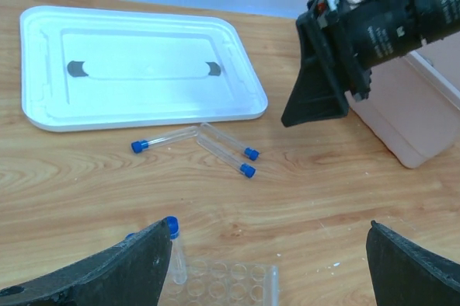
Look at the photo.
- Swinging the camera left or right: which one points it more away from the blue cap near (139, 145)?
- right
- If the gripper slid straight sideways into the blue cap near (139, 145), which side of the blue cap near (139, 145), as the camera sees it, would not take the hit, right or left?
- left
